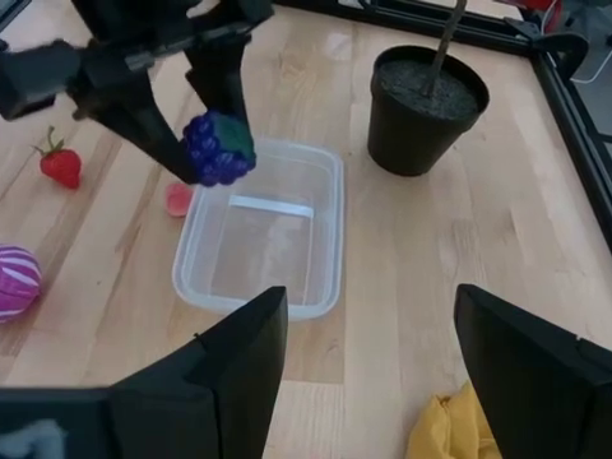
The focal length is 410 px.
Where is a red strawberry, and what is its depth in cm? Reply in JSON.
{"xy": [61, 163], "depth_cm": 35.8}
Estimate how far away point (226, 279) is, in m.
0.351
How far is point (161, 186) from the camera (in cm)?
39.3
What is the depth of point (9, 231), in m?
0.339
